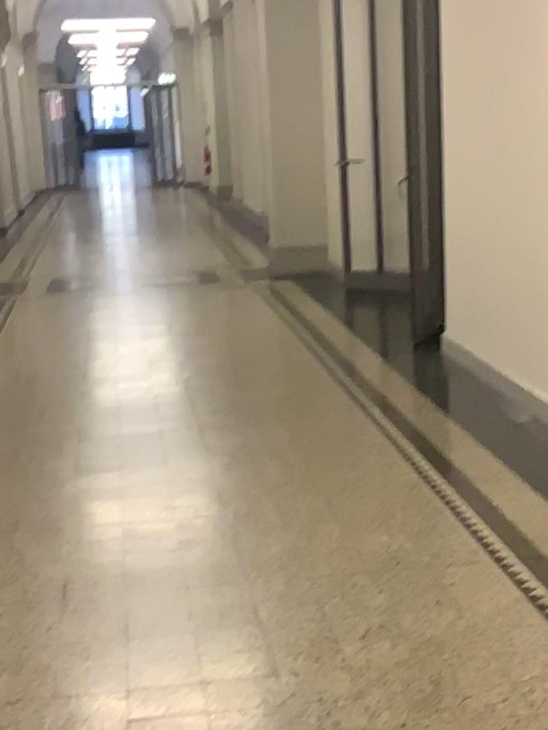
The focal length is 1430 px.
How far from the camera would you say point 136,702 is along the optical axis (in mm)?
3648

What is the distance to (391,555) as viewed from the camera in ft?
15.4

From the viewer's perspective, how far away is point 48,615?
4.30m

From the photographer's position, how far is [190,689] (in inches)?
146
